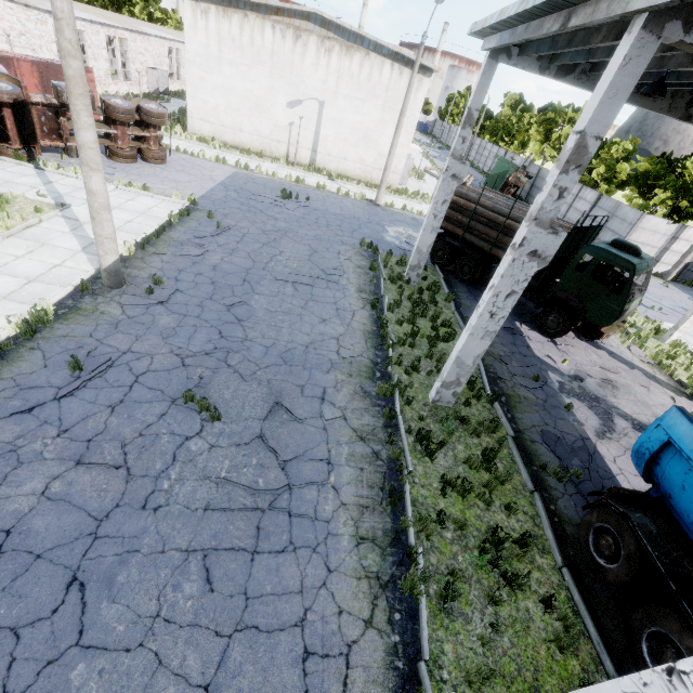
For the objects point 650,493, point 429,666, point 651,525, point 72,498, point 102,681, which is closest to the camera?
point 102,681

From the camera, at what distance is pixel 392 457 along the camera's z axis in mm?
7480

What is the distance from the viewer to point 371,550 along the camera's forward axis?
19.5 feet

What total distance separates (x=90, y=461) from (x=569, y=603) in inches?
340

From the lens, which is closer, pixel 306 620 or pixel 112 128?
pixel 306 620

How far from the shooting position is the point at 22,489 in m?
5.41

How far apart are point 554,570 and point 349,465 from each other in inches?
167

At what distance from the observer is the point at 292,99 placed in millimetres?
24547

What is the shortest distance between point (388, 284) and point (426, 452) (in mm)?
8141

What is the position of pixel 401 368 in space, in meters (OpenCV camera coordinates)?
(1.59, 0.65, 10.09)

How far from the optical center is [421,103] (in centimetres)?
2450

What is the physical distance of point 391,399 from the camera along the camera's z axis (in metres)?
9.00

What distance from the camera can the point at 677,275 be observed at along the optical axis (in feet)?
88.9

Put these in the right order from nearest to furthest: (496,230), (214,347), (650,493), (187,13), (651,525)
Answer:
(651,525), (650,493), (214,347), (496,230), (187,13)

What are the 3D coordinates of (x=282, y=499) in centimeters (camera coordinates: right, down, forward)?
(-116, 275, 623)

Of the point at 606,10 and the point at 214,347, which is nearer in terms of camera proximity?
the point at 606,10

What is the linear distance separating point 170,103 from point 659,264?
153 feet

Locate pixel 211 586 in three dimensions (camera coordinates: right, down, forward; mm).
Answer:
(-1957, 3483, 5031)

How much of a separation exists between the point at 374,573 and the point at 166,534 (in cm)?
337

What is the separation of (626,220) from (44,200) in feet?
114

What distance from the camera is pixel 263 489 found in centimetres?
623

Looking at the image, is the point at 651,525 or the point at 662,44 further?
the point at 662,44

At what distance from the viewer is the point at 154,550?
5.20m
